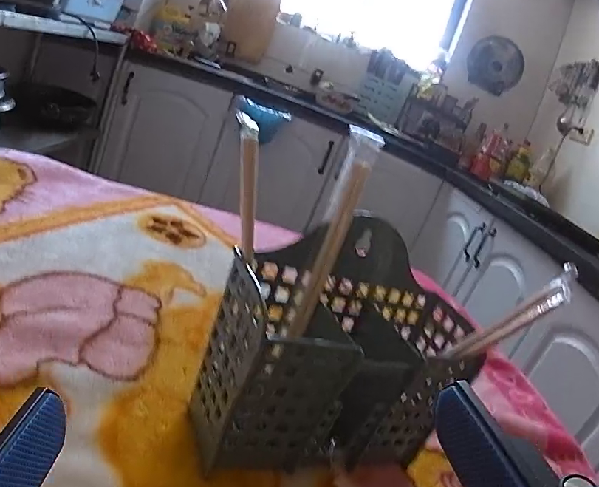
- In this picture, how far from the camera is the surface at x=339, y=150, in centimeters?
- Around 159.8 cm.
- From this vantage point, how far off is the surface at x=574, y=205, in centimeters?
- It's roughly 162.6 cm from the lens.
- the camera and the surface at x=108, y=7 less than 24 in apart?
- No
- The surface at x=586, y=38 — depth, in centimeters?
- Its depth is about 175.6 cm.
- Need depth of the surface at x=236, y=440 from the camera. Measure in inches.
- The camera is 9.7 in from the surface at x=236, y=440.
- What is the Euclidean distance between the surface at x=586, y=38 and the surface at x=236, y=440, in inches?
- They're about 94.4 in apart.
